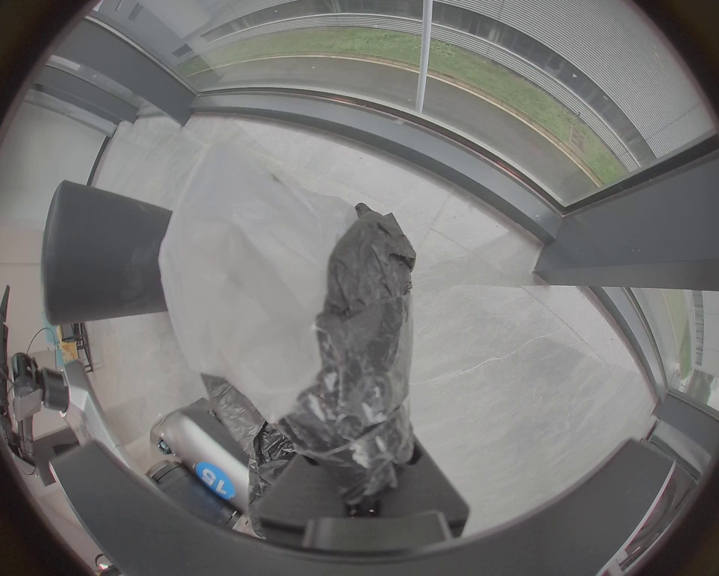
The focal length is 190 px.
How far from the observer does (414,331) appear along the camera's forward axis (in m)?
0.403

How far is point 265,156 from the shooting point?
43.3 centimetres
